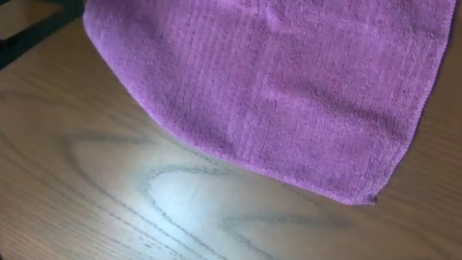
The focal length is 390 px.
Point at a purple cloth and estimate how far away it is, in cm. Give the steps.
Pixel: (270, 38)
Opposite edges: (114, 70), (437, 70)
Size in the image = 437 - 114 = 323 px
Actual size ≈ 27.9 cm
Depth = focal length × actual size / size in the image = 390 × 27.9 / 323 = 33.7 cm
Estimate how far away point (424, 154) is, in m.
0.311
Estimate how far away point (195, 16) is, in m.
0.348
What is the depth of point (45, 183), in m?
0.413
